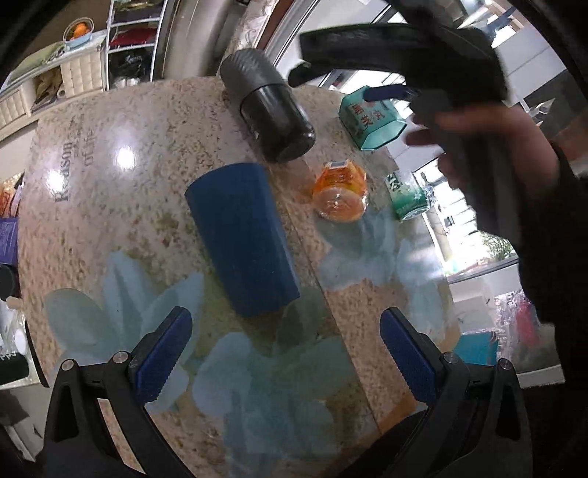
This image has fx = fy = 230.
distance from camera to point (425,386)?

I'd estimate 6.1 centimeters.

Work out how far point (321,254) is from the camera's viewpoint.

Point (321,254) sits about 26.6 centimeters away.

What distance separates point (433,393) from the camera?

Roughly 5.5 centimeters.

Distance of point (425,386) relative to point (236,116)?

Around 34.1 centimeters.

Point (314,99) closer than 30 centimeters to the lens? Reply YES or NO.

NO

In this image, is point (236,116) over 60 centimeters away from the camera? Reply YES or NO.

NO

